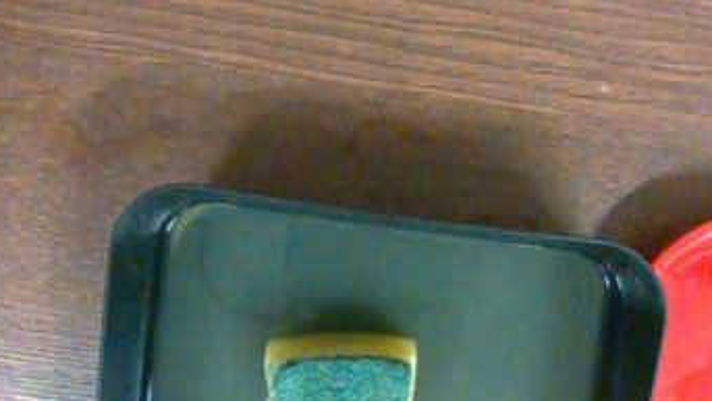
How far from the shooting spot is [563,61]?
0.855 feet

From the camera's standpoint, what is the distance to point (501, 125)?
0.263 meters

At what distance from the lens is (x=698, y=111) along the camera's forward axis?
259mm

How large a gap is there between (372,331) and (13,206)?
15.2 cm

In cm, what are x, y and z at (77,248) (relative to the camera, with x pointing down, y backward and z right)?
(1.9, -27.2, -11.2)

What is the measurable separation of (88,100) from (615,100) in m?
0.207

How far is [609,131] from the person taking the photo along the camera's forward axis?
0.261 meters

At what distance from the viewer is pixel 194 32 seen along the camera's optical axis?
0.267 meters

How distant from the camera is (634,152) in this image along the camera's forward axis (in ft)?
0.855

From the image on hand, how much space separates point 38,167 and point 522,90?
194 mm

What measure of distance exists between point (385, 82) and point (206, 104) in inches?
2.78

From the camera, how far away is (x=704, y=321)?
0.259 m

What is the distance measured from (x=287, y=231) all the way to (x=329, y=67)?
6.6cm

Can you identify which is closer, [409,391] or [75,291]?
[409,391]

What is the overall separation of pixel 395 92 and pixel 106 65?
11.4cm

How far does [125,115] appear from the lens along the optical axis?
269 mm

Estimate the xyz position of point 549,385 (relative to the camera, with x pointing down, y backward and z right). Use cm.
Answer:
(7.3, -26.2, 7.6)

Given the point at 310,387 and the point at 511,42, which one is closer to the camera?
the point at 310,387

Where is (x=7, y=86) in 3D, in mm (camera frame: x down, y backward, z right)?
(-45, -271, -138)

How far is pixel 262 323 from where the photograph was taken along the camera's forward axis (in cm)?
26.6
